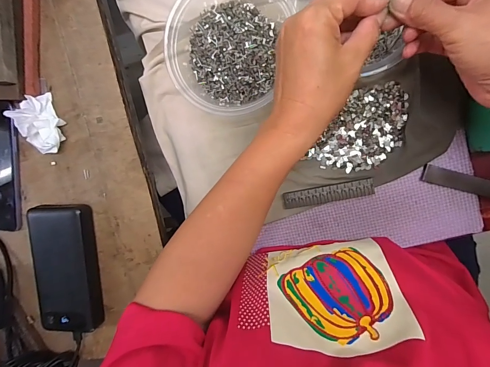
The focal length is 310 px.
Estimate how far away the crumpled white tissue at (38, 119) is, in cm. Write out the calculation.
Endpoints: (19, 103), (58, 149)
Real size ≈ 7.0 cm
Apparent size = √((58 − 19)² + (149 − 103)²) = 60 px
Distance = focal length × real size / apparent size = 310 × 7.0 / 60 = 36.2 cm
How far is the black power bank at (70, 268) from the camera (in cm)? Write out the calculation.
Endpoints: (57, 204), (74, 332)
Real size ≈ 15.7 cm
Apparent size = √((74 − 57)² + (332 − 204)²) = 129 px
Distance = focal length × real size / apparent size = 310 × 15.7 / 129 = 37.7 cm
